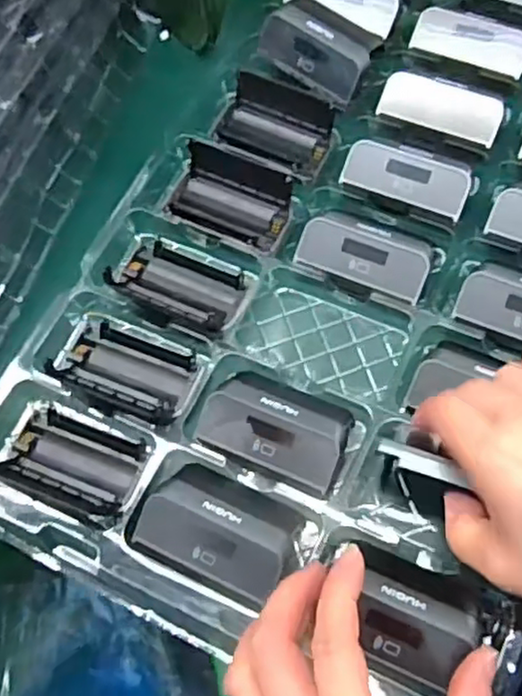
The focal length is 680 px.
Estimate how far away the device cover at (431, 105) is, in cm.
42.1
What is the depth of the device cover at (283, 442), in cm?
34.3
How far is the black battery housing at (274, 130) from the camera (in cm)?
41.9
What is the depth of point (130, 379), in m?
0.362
